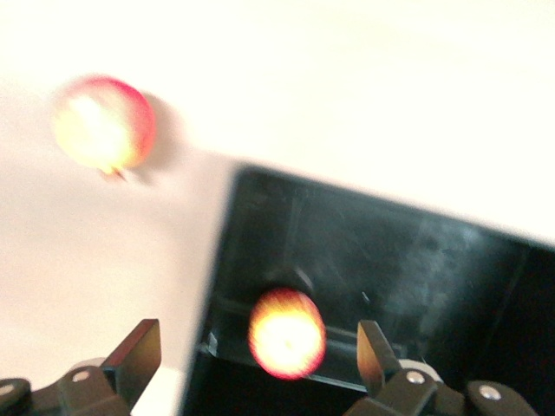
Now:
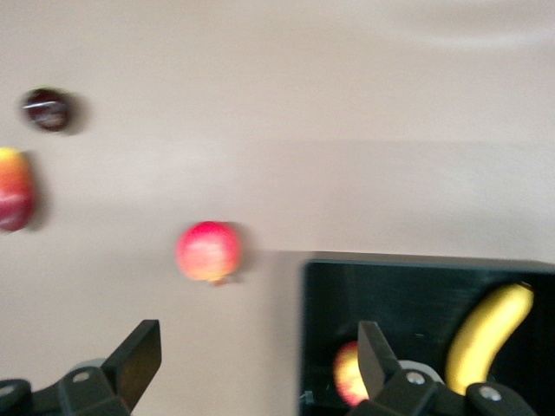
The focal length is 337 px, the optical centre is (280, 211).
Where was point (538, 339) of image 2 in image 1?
[492, 323]
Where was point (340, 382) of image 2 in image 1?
[255, 336]
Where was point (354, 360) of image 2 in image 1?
[279, 314]
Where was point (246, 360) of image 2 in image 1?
[136, 287]
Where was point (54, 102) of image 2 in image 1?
out of view
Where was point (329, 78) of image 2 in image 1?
out of view
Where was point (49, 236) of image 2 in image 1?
out of view
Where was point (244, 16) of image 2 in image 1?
out of view
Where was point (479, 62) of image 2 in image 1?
out of view
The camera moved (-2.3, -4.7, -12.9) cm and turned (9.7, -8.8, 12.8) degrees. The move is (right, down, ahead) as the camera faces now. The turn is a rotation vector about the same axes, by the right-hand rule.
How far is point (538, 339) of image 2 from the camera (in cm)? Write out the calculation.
Same point in image 1: (492, 323)
Lens distortion: small
Without the rotation = (492, 323) rotated by (-9.7, 8.8, -12.8) degrees = (623, 342)
Parallax in x = 623 − 538 = 85 px
Pixels from centre = 623 − 280 = 343 px
Depth = (focal length × move right − pixels from centre × move ahead) / parallax = (337 × (-2.3) − 343 × (-12.9)) / 85 = (-775.1 − (-4424.7)) / 85 = 3649.6 / 85 = 42.9 cm
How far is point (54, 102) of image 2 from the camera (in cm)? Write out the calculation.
Same point in image 1: out of view, so can't triangulate
Depth ≈ 45.6 cm
